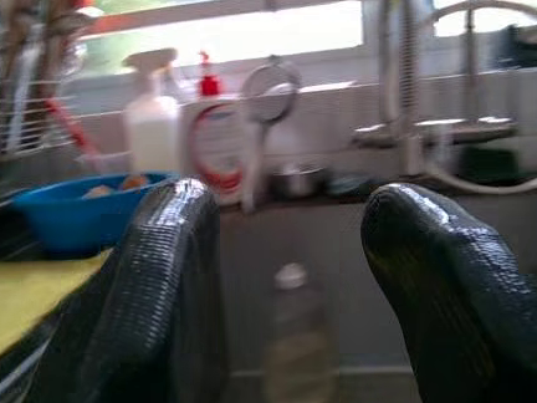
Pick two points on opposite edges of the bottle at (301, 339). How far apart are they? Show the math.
Physical span ~ 7.0 cm
Opposite edges: (270, 339), (331, 339)
Span in pixels = 331 - 270 = 61 px
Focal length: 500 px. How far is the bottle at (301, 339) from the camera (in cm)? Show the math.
Depth = focal length * physical span / span in pixels = 500 * 7.0 / 61 = 57.4 cm
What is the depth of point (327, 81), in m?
0.69
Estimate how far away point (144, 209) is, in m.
0.08
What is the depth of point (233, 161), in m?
0.61
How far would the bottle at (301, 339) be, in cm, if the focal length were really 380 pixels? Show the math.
Depth = focal length * physical span / span in pixels = 380 * 7.0 / 61 = 43.6 cm
